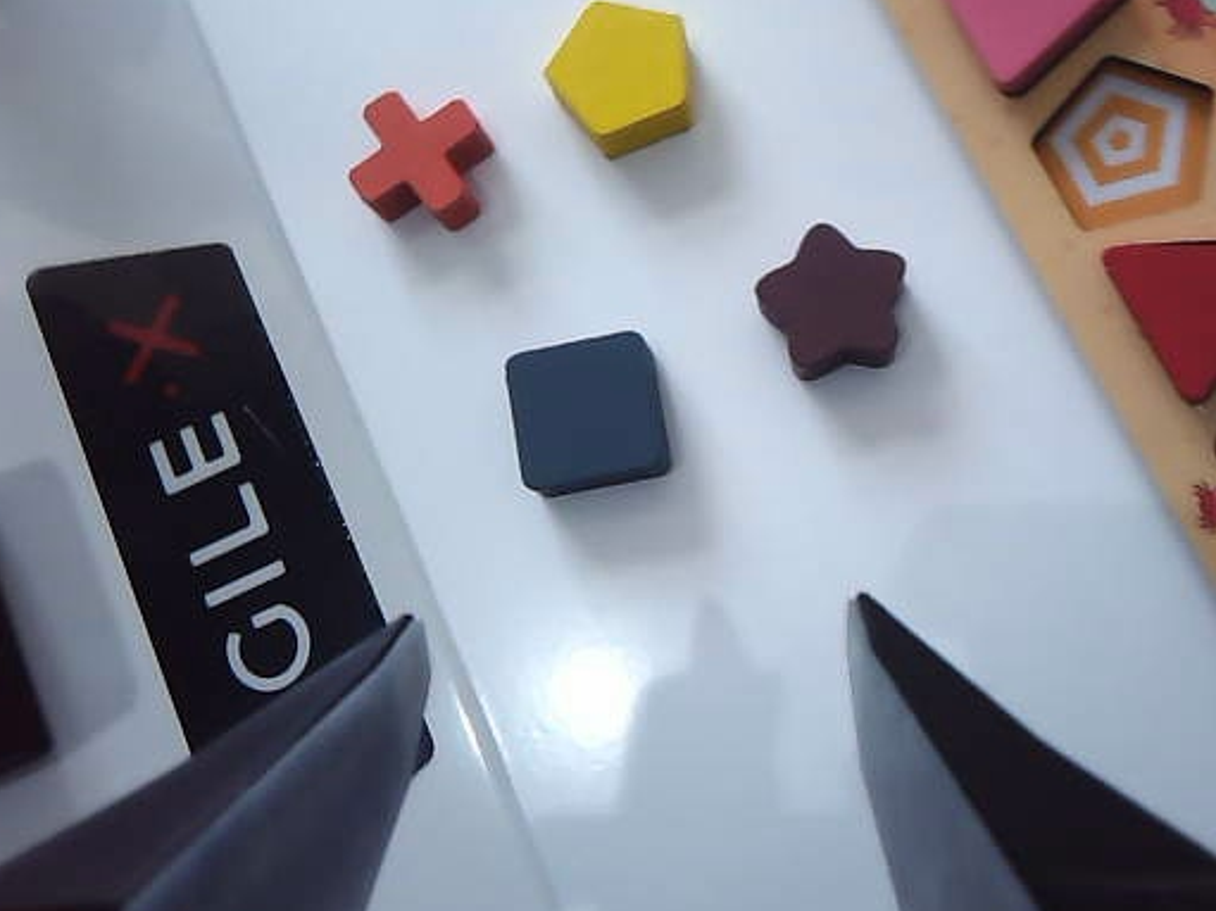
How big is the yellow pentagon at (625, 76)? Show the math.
Actual size ~ 3.6 cm
Opposite edges: (596, 4), (651, 140)
Size in pixels = sqrt((651 - 596)**2 + (140 - 4)**2) = 147 px
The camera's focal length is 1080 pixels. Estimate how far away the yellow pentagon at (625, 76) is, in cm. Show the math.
Distance from the camera = focal length * actual size / size in pixels = 1080 * 3.6 / 147 = 26.4 cm
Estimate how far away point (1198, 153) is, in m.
0.23
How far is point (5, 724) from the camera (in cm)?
27.6
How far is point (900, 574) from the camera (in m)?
0.24
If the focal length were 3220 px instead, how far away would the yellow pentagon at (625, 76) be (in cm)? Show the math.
Distance from the camera = focal length * actual size / size in pixels = 3220 * 3.6 / 147 = 78.9 cm
